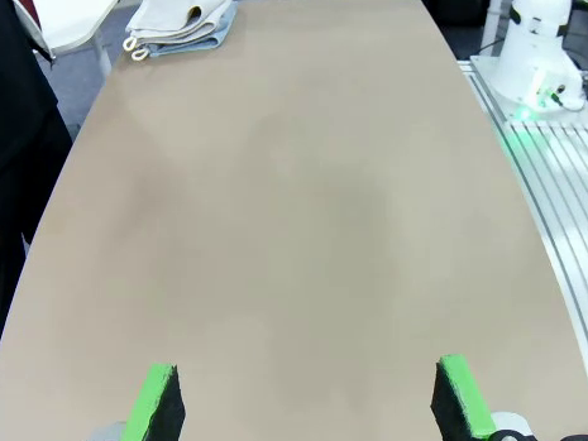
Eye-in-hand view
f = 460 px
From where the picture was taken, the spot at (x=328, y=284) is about 44.2 centimeters away.
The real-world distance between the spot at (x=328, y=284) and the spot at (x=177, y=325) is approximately 15.1 centimeters.
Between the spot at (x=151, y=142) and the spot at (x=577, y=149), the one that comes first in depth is the spot at (x=151, y=142).
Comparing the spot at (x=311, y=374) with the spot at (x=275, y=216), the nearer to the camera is the spot at (x=311, y=374).
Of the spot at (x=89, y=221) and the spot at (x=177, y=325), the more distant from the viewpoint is the spot at (x=89, y=221).
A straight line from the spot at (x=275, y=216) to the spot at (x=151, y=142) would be 23.1 centimeters long.
